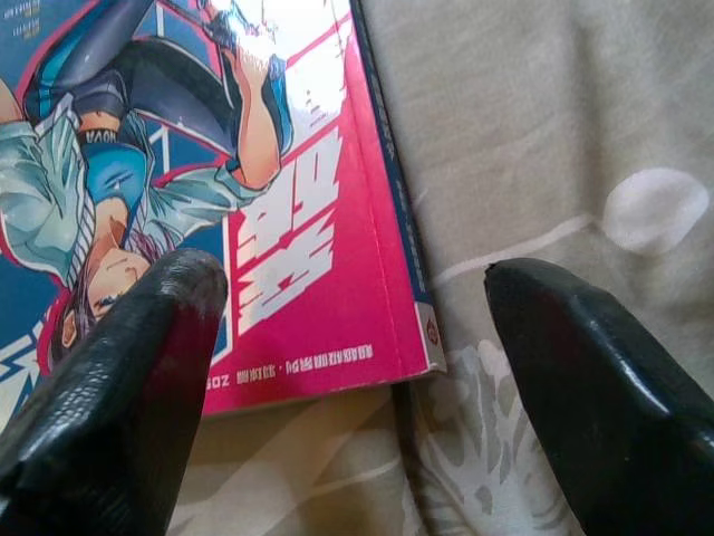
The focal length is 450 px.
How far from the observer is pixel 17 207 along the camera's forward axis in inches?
6.61

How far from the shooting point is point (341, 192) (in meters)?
0.122

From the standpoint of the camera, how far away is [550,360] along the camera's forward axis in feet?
0.264

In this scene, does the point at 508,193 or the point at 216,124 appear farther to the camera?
the point at 216,124

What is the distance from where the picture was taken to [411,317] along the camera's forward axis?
0.107 meters

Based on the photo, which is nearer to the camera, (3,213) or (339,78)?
(339,78)

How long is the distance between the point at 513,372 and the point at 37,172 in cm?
18.1

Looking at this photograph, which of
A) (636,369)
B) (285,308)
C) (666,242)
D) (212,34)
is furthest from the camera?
(212,34)

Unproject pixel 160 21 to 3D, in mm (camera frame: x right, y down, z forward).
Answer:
(-72, -91, 165)

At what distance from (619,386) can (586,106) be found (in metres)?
0.076

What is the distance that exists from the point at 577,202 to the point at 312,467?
9.2cm

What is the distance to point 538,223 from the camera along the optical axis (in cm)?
10.7

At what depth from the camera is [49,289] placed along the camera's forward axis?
0.494 feet

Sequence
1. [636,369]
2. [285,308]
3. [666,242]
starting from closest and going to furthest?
[636,369]
[666,242]
[285,308]

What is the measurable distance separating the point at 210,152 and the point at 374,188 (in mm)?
58

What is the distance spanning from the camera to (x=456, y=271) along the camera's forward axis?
0.369 ft

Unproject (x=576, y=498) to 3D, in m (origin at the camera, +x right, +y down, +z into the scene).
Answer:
(0.038, 0.040, 0.075)

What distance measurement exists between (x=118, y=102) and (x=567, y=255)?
0.519 feet

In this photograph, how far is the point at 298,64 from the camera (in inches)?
5.49

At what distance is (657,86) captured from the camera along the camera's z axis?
0.101m

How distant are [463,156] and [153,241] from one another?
0.321 ft

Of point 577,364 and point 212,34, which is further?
point 212,34

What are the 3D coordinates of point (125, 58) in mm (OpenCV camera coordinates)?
(-86, -78, 167)
